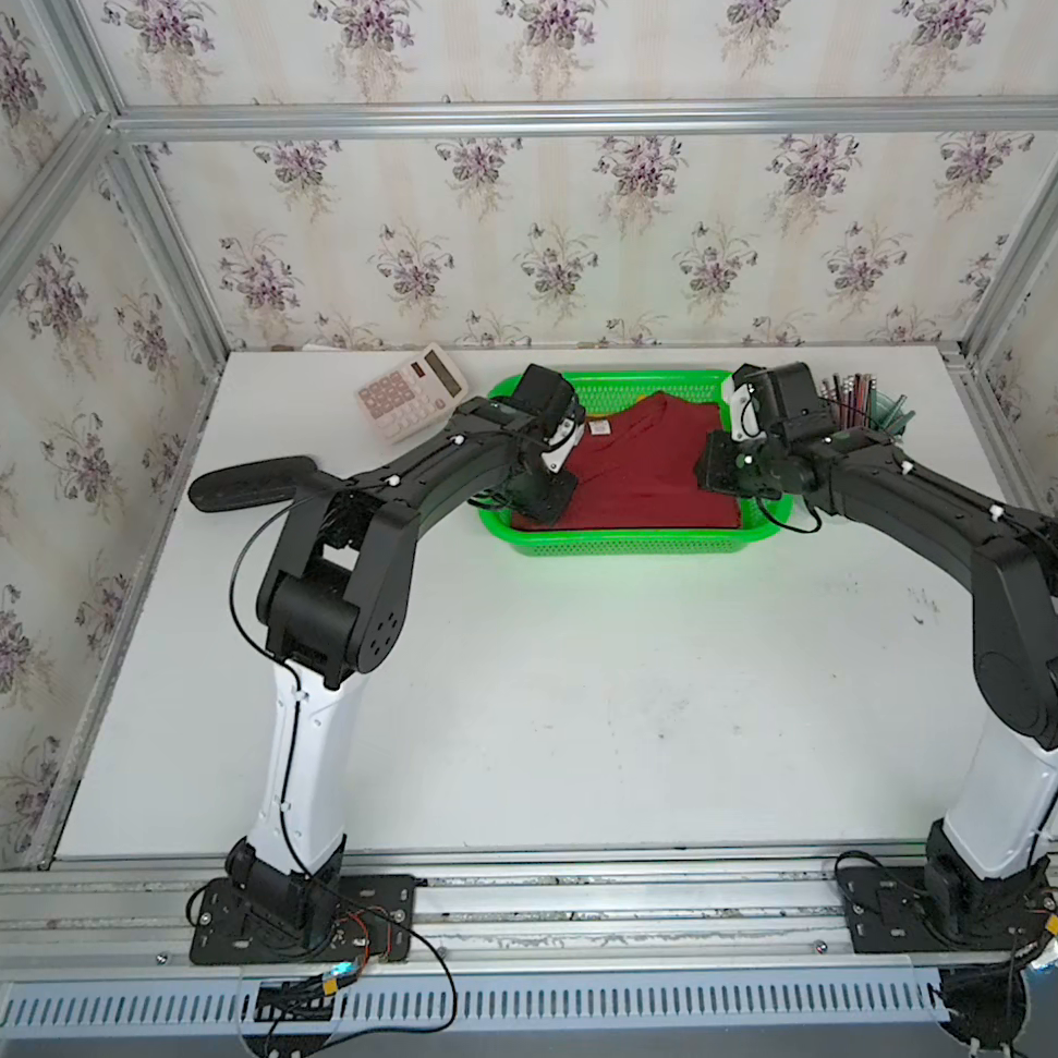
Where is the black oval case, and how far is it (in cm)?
(243, 484), 103.2 cm
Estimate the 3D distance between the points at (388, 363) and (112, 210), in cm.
40.9
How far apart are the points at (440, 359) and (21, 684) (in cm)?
62.9
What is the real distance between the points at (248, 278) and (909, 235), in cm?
96.5
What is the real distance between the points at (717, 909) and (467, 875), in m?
0.24
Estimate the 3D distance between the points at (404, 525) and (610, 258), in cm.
70.4
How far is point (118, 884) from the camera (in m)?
0.78
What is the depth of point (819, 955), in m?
0.73
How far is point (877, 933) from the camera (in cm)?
73.6
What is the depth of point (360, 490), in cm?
59.3
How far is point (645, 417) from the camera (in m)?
1.05
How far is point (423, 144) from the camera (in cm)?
103.0
